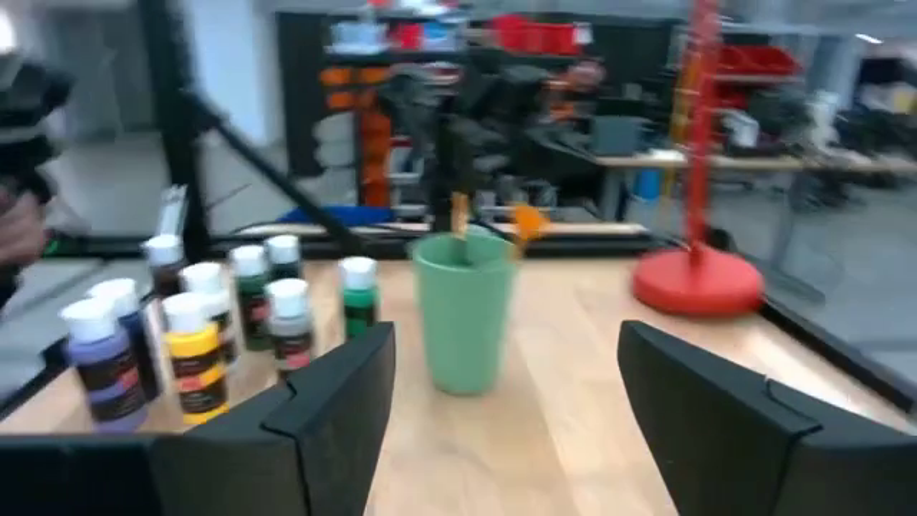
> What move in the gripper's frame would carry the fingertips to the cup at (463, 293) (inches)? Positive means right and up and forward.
[-0.3, -3.5, 8.7]
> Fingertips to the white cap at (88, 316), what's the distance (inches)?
13.2
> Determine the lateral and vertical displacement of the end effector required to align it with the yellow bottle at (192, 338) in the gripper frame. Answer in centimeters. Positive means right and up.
[-20.3, -11.3]
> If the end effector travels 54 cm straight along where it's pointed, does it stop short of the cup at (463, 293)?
No.
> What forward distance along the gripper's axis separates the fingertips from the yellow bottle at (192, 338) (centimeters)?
19.6
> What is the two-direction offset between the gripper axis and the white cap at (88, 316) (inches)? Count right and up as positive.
[-10.4, -3.5]
